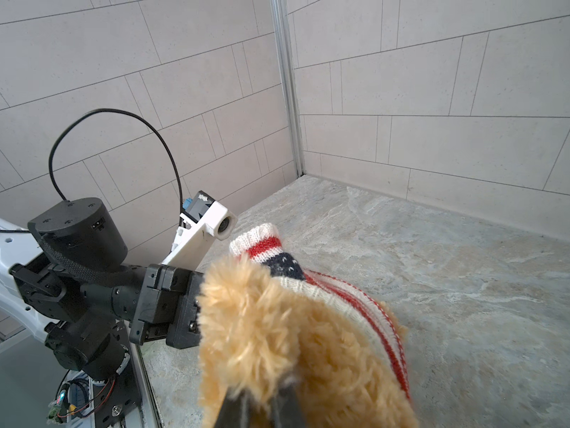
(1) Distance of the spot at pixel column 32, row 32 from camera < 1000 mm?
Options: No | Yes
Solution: Yes
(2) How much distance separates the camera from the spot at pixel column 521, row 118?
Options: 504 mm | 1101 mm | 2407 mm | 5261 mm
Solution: 504 mm
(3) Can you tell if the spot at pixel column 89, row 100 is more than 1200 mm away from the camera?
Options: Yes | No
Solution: No
